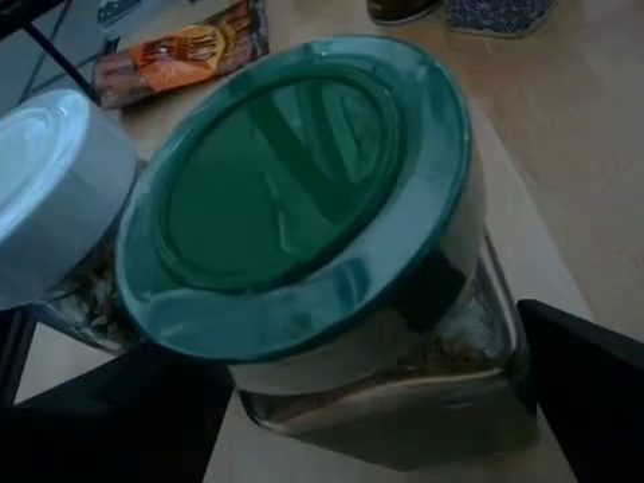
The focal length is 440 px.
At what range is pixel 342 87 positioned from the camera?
6.4 cm

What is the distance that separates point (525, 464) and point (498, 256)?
0.208ft

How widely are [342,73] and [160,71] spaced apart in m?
0.271

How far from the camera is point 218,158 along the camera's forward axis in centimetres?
6.8

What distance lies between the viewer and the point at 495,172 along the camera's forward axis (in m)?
0.167

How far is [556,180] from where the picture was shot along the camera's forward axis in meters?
0.155

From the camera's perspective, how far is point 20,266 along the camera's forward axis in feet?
0.244

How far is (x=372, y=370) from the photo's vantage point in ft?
0.197

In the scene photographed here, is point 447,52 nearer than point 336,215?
No

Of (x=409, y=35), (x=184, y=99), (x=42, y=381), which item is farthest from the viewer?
(x=184, y=99)

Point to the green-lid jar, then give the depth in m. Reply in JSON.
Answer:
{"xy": [306, 187], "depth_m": 0.058}

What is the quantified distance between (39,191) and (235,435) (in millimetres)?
115

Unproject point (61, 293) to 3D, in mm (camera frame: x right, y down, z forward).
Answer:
(-48, 10, 82)

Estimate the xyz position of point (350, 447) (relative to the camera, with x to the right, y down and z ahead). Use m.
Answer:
(0.006, 0.043, 0.091)

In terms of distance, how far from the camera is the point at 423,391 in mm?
70

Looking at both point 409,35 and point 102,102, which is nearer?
point 409,35

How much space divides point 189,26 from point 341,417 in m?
0.336

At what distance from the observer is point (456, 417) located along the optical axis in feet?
0.272
